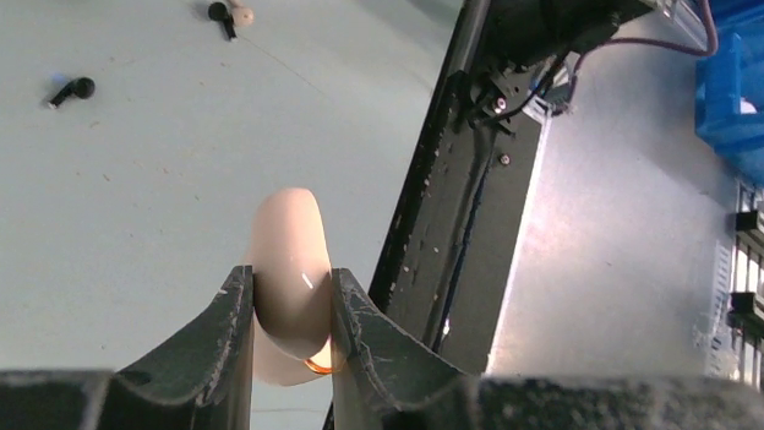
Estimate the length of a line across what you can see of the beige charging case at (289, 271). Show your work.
Physical size ~ 6.2 cm
Edge pixels: (284, 189), (297, 384)
Apparent size = sqrt((297 - 284)**2 + (384 - 189)**2) = 195 px
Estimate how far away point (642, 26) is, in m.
0.696
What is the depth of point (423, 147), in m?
0.496
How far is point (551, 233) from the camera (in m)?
0.548
